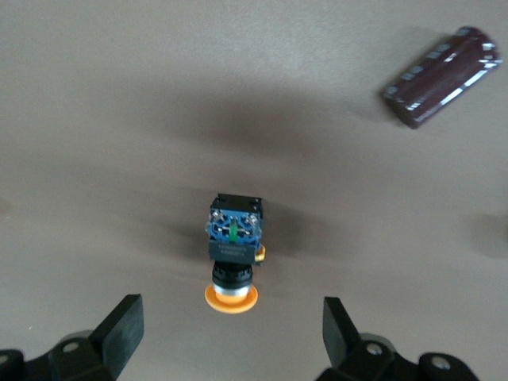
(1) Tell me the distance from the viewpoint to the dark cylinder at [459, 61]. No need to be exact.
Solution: about 16 centimetres
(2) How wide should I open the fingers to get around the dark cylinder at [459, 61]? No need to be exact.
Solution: about 3 centimetres
